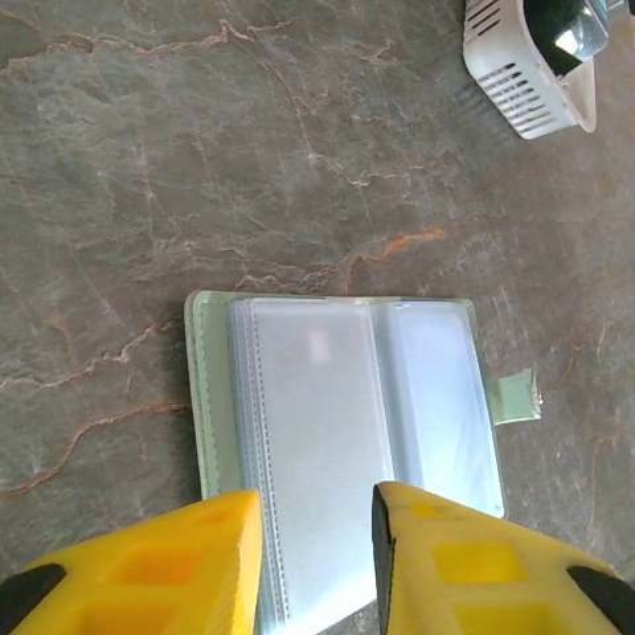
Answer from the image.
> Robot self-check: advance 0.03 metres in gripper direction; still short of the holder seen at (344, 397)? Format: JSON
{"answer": true}
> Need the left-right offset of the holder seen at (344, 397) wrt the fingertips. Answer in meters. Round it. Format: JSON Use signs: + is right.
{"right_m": 0.01}
